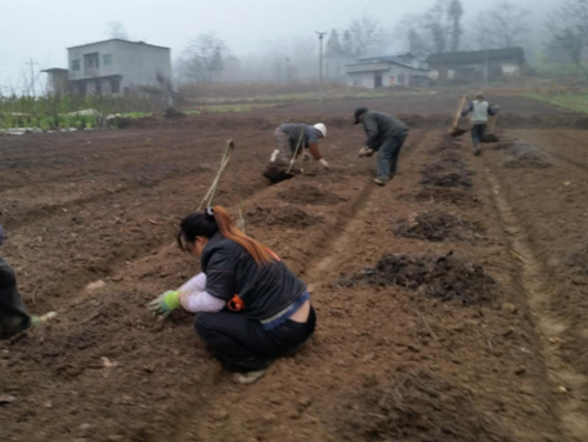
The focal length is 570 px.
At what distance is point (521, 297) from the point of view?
531 cm

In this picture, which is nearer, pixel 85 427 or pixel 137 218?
pixel 85 427

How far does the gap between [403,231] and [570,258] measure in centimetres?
197

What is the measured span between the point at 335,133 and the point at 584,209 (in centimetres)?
1550

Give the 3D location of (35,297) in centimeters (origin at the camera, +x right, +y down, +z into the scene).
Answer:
(-227, 67, 486)

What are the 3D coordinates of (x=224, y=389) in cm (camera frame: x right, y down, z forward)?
(-45, 109, 366)

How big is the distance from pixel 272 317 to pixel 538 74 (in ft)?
252

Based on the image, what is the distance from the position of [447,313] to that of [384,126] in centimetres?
688

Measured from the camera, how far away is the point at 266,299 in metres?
3.49

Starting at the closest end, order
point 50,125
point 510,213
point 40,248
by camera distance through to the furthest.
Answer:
1. point 40,248
2. point 510,213
3. point 50,125

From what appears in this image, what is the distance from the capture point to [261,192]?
401 inches

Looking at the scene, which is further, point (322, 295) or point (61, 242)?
point (61, 242)

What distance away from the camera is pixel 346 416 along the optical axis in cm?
317

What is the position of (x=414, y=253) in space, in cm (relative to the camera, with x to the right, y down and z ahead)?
(134, 36, 640)

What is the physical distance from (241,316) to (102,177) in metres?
8.14

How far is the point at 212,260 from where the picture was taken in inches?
133

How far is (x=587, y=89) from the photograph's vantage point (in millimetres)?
51619

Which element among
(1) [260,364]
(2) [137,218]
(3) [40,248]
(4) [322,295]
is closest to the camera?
(1) [260,364]

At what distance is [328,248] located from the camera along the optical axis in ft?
22.8

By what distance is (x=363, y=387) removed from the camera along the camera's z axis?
3.47m

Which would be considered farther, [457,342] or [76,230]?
[76,230]

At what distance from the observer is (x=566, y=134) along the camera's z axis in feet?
69.0

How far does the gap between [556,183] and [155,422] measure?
9.39m
